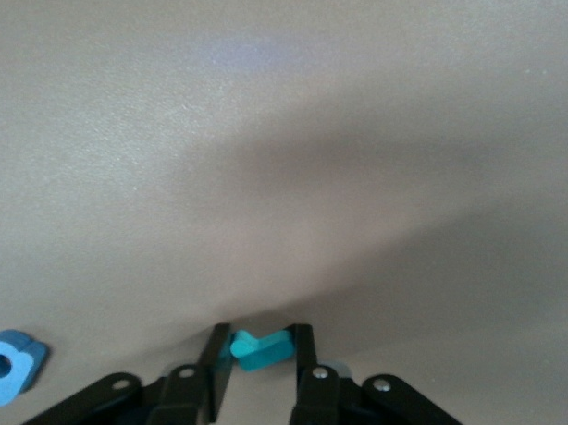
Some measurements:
depth of pixel (240, 281)
Answer in cm. Leave out the unit.
=> 15.2
Has pixel (282, 265) got more than 9 cm of space between it and the camera? Return a boolean.
=> true
How much distance lies between pixel (151, 131) and pixel (240, 281), point to point in cm? Leave out the unit.
=> 7.1
In this picture, how far from the camera is pixel (524, 363) in cm? Leave out the unit.
=> 15.9
